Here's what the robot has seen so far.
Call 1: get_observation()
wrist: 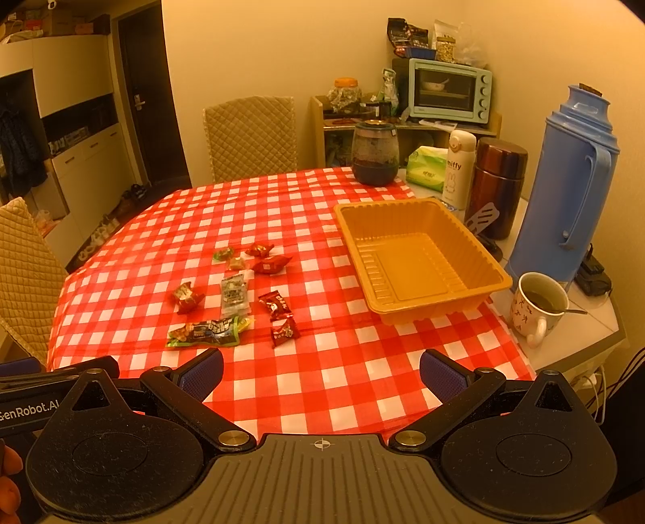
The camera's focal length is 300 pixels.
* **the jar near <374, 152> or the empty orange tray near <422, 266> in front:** the empty orange tray
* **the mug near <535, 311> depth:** 32.2 centimeters
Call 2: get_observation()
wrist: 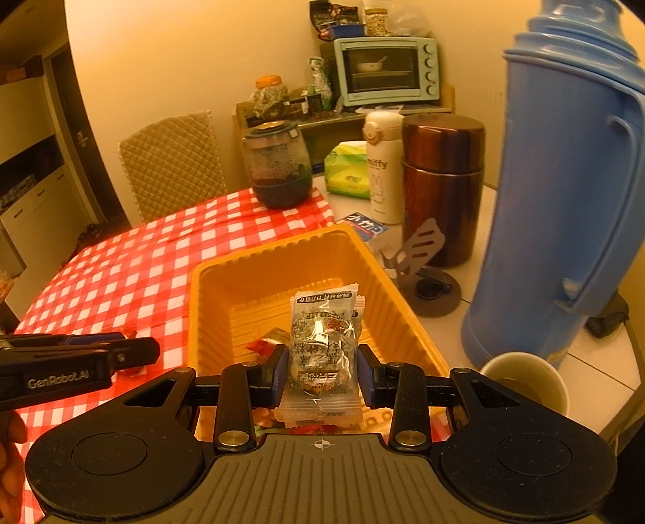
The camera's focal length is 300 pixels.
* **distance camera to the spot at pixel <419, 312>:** 34.7 centimeters
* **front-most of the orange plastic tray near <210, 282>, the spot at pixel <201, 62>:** the orange plastic tray near <210, 282>
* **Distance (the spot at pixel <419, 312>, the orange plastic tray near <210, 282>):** 26.2 centimeters
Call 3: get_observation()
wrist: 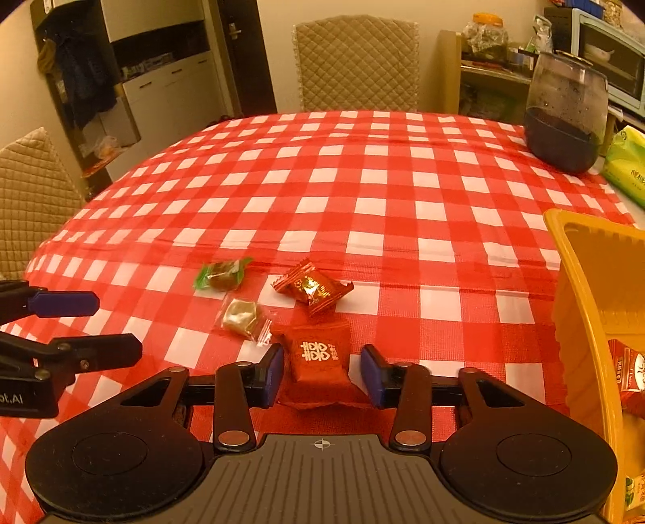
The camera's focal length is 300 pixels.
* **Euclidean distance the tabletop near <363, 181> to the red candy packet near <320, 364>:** 22.0 centimeters
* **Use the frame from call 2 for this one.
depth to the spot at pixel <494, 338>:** 24.7 centimeters
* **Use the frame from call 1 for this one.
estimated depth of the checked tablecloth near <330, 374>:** 35.3 centimeters
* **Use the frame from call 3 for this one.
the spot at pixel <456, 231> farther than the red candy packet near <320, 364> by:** 10.3 centimeters
